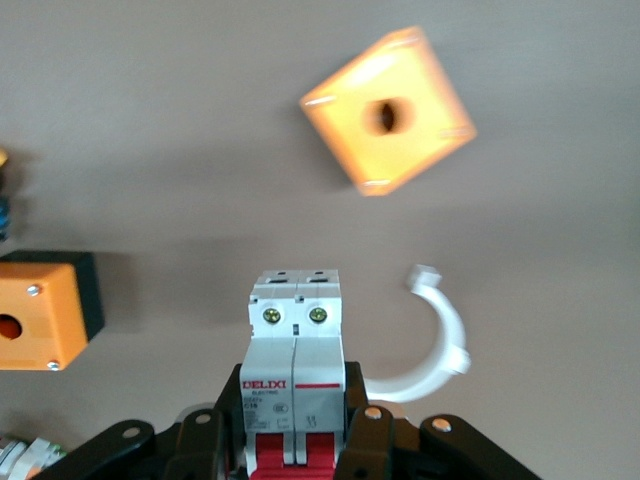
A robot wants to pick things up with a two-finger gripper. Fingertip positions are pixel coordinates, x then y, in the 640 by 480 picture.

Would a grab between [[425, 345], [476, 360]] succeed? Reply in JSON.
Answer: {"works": true}

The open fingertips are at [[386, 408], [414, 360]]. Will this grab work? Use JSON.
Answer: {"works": true}

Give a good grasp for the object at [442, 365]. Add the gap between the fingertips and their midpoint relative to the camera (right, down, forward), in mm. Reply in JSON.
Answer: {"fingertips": [[429, 343], [473, 355]], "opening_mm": 44, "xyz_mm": [120, 100, 358]}

